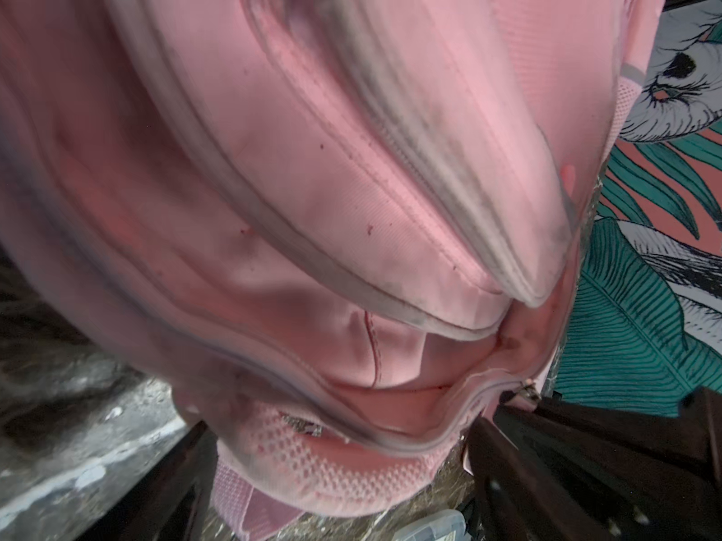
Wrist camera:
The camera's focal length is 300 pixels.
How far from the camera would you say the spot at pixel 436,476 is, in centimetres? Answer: roughly 30.6 centimetres
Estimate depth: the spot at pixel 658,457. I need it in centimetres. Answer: roughly 14.6 centimetres
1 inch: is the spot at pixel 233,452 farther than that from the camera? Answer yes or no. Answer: yes
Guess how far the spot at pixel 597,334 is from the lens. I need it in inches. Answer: roughly 25.7 inches
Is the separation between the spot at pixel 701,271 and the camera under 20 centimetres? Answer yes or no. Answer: no
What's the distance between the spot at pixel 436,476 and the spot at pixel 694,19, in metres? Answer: roughly 0.818 metres
